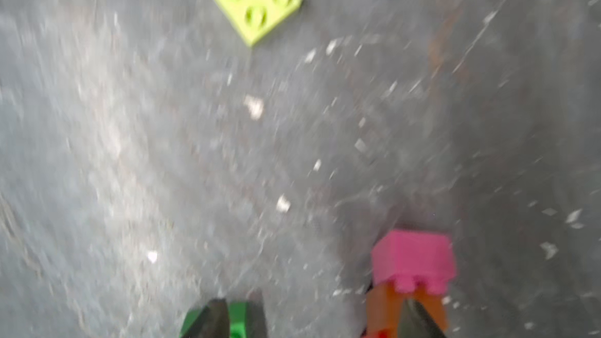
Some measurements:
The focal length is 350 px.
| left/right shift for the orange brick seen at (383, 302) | Right by 31mm |
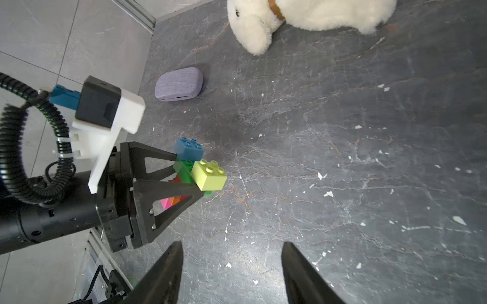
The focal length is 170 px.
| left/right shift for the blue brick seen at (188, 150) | Left by 65mm |
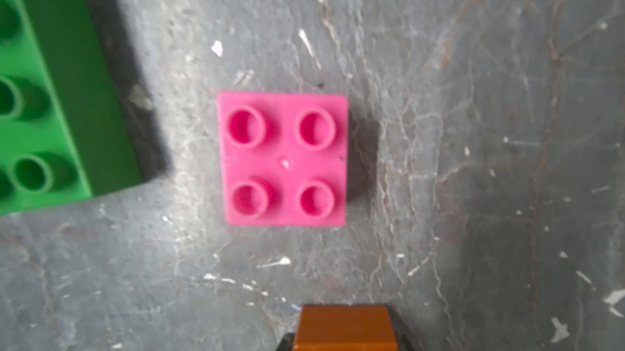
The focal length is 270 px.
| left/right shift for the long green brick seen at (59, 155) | Left by 72mm |
